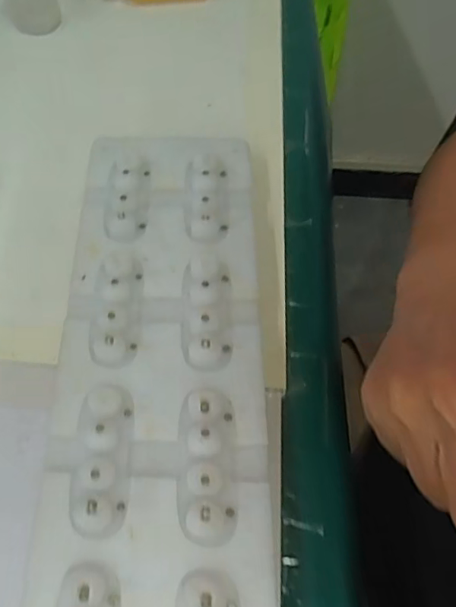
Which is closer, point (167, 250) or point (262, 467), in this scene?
point (262, 467)

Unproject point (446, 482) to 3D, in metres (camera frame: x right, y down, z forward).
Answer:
(0.073, 0.061, 0.195)

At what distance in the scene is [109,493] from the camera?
0.216 meters

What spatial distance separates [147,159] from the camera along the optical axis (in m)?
0.307

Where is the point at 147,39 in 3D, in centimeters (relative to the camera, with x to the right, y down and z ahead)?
(-7.2, -23.2, 42.9)

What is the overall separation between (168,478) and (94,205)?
157 millimetres

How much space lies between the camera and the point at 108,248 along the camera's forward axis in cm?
27.3

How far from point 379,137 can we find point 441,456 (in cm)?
119.1

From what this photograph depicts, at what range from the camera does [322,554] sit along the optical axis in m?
0.240

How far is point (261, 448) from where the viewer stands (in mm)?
234

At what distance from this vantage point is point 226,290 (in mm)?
272

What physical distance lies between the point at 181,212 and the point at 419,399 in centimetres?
16.2

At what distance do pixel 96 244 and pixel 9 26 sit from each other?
0.816ft

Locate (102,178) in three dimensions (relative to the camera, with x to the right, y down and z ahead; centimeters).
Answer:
(-7.8, -7.7, 29.9)

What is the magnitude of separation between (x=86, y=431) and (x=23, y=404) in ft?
0.150

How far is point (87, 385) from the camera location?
237 mm

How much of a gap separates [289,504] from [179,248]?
0.137 meters

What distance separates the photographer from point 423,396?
0.188m

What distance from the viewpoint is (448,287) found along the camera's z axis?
0.225 m
